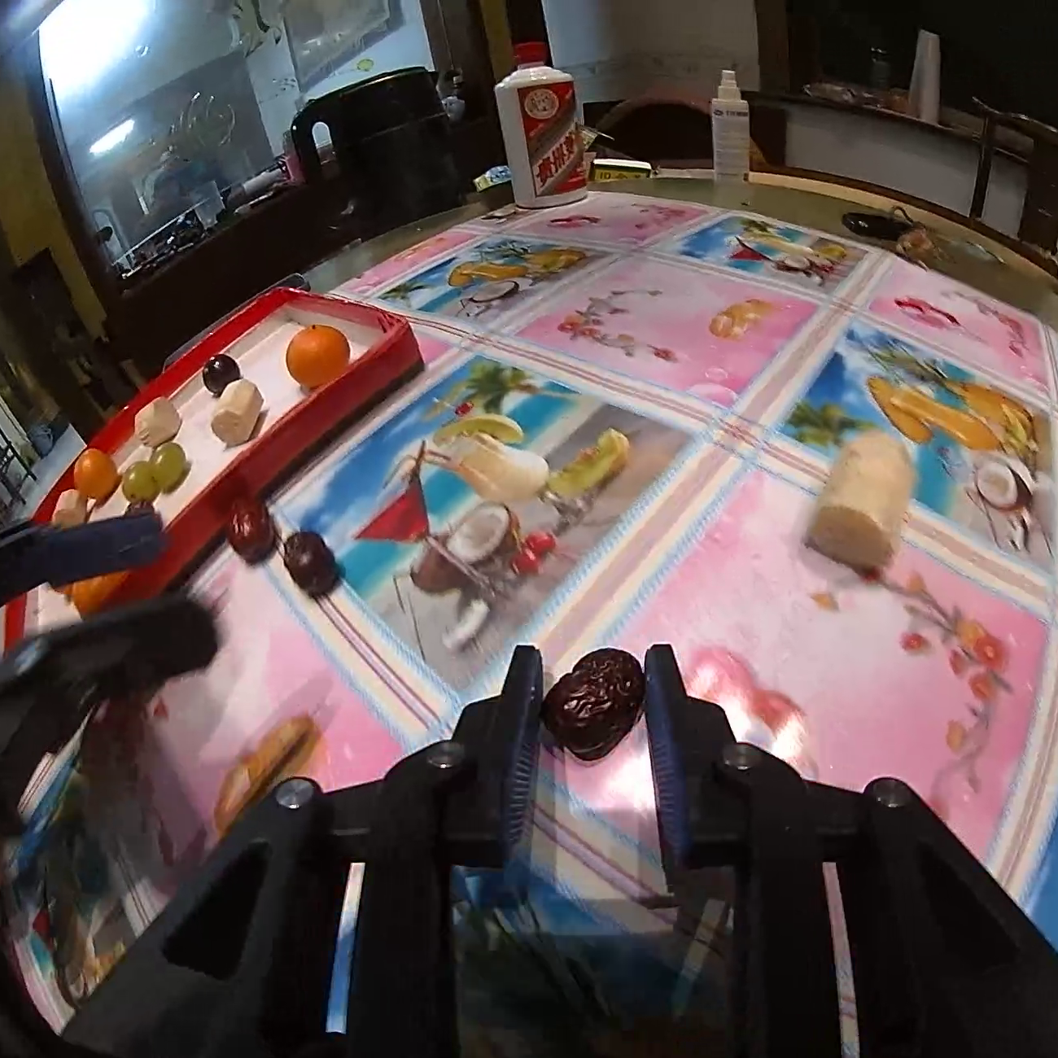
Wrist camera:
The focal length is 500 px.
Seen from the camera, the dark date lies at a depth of 111 mm.
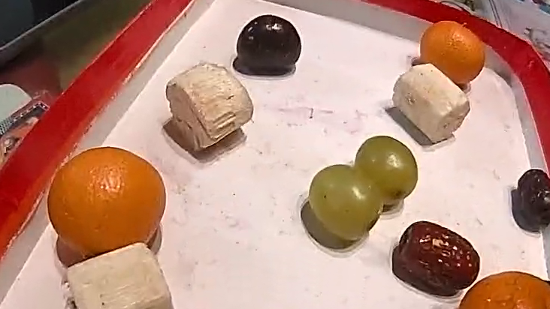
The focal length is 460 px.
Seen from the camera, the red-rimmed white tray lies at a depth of 171 mm.
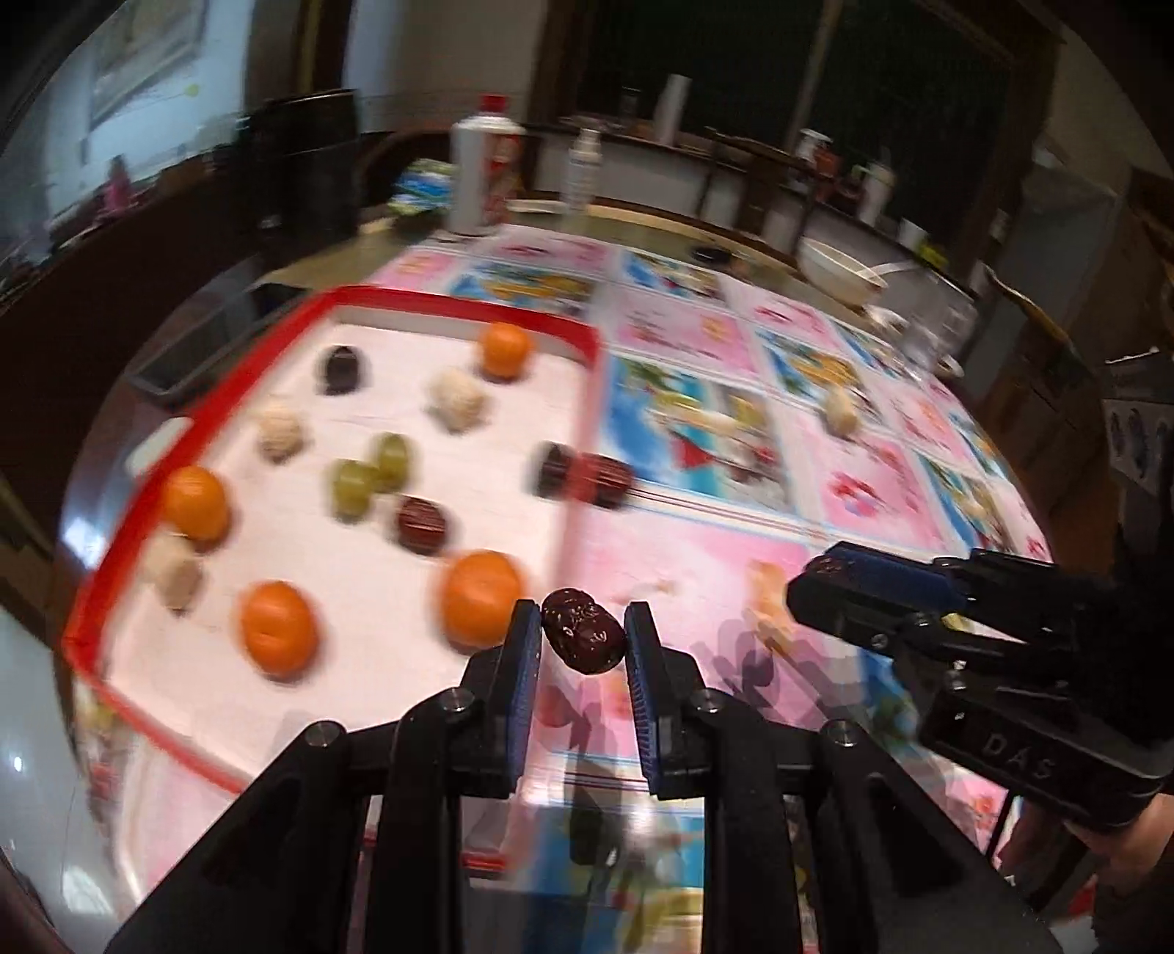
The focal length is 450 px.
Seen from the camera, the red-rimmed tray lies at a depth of 206 mm.
